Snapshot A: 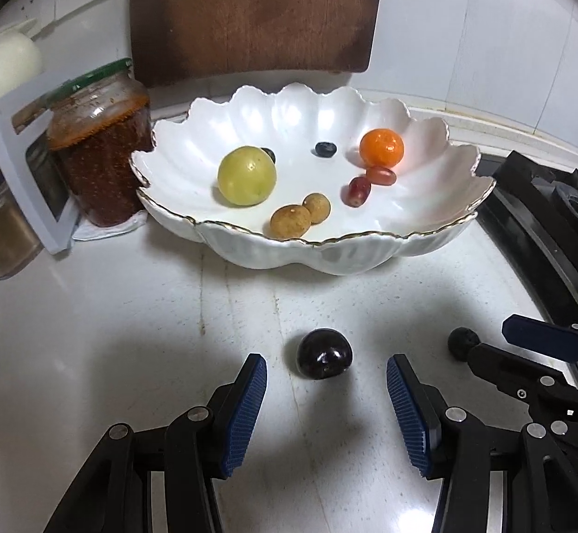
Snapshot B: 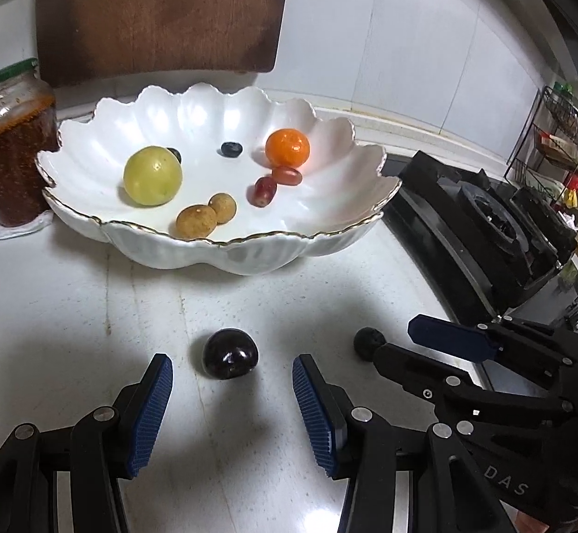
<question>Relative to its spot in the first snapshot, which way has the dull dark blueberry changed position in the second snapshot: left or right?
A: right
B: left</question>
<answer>B: left</answer>
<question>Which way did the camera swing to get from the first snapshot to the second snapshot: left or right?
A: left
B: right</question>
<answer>B: right</answer>
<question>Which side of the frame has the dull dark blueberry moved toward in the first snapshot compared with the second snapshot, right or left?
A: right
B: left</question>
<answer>A: right</answer>
